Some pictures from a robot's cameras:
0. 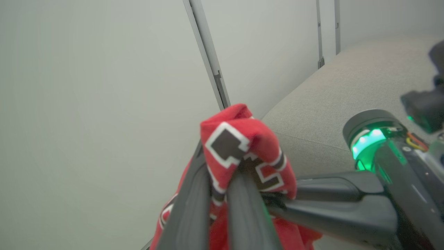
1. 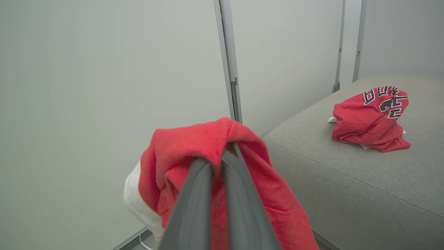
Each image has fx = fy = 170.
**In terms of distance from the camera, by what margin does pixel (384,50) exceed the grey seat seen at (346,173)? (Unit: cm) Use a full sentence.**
The camera's distance to pixel (384,50) is greater than its distance to the grey seat seen at (346,173) by 69.0 cm.

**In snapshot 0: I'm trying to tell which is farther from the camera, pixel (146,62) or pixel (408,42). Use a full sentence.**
When pixel (146,62) and pixel (408,42) are compared by camera distance, the farther is pixel (408,42).

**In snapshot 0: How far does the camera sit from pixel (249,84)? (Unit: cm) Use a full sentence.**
Seen from the camera, pixel (249,84) lies at a depth of 87.8 cm.

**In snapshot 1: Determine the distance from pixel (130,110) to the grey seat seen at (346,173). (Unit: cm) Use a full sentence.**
Between pixel (130,110) and the grey seat seen at (346,173), the distance is 60.7 cm.

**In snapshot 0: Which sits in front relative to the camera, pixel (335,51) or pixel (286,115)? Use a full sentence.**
Measured from the camera, the closer of pixel (335,51) and pixel (286,115) is pixel (286,115).

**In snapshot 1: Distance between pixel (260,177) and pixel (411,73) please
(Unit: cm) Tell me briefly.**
As the crow flies, pixel (260,177) to pixel (411,73) is 127.5 cm.

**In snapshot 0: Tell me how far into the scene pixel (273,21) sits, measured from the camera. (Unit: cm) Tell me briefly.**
Pixel (273,21) is at a depth of 91.6 cm.

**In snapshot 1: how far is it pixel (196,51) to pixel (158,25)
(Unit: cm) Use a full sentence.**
In the real scene, pixel (196,51) and pixel (158,25) are separated by 14.8 cm, point to point.

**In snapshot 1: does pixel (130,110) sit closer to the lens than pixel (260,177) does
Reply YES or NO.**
NO

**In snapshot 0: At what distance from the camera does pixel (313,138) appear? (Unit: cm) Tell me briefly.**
Pixel (313,138) is at a depth of 43.5 cm.

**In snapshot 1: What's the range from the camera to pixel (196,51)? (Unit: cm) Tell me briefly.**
The range from the camera to pixel (196,51) is 61.1 cm.

